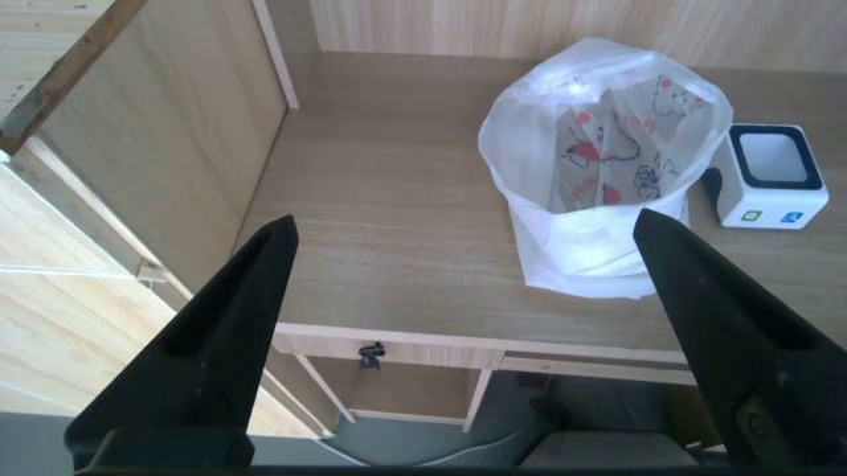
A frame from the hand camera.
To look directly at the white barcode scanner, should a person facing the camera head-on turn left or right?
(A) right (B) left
B
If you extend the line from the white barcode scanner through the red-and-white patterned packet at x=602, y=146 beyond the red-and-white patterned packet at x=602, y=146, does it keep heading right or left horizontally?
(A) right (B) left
B
